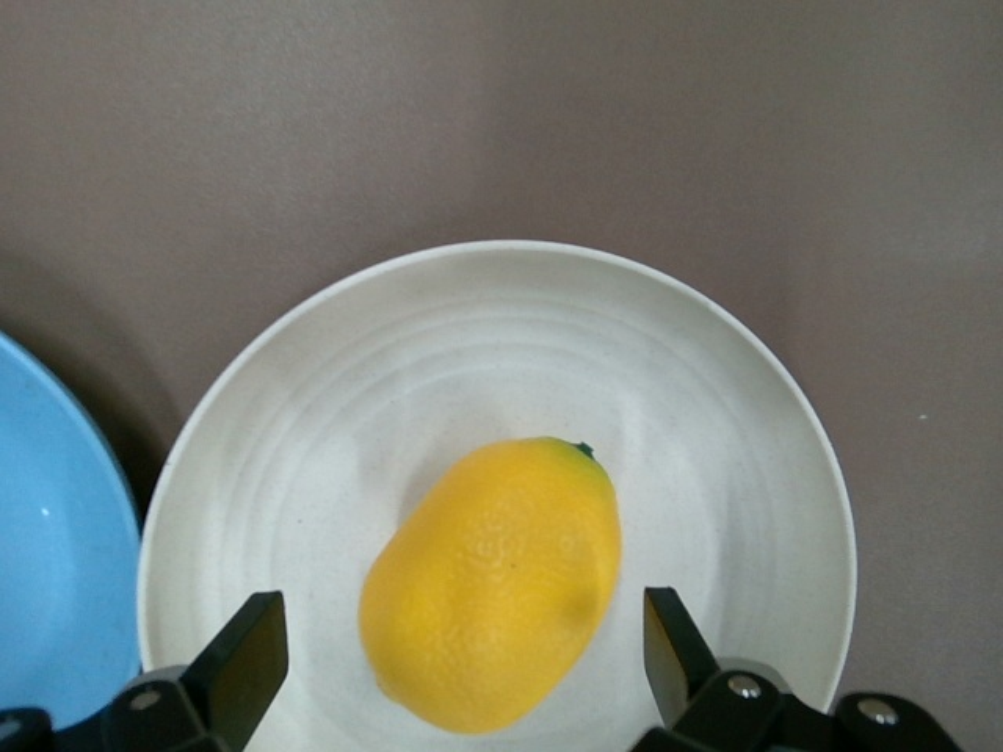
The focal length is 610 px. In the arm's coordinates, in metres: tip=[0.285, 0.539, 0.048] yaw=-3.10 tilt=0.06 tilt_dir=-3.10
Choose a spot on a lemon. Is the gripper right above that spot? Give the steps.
Lemon: pixel (489, 591)
Where the gripper would land: (465, 599)
Gap right in the image ≈ 0.006 m
Gap up in the image ≈ 0.007 m
Image right, in the arm's axes = (cos(yaw), sin(yaw)) = (cos(-3.10), sin(-3.10)) = (-0.999, -0.042)
Image up, in the arm's axes = (-sin(yaw), cos(yaw)) = (0.042, -0.999)
Move = gap right · image right + gap up · image up = 0.006 · (-0.999, -0.042) + 0.007 · (0.042, -0.999) = (-0.006, -0.007) m
New position = tip + move = (0.285, 0.539) + (-0.006, -0.007) = (0.279, 0.532) m
Length of the move = √((-0.006)² + (-0.007)²) = 0.009 m
Lined up (within 0.02 m)? 0.009 < 0.02, so yes
